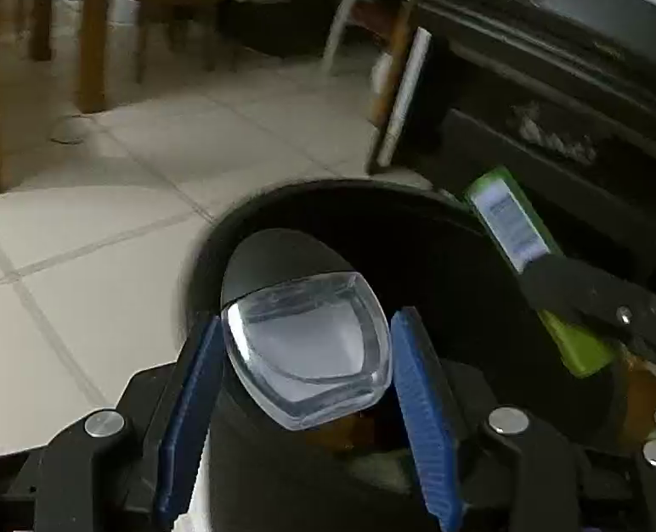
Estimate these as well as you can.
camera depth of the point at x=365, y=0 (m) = 2.914
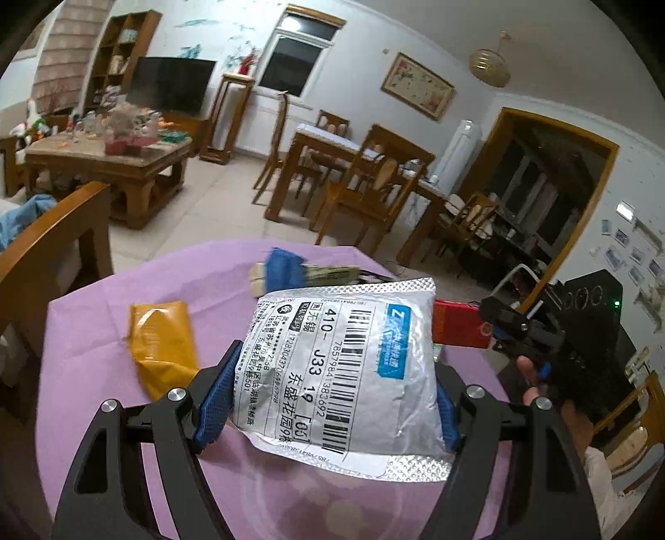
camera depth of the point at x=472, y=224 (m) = 2.656
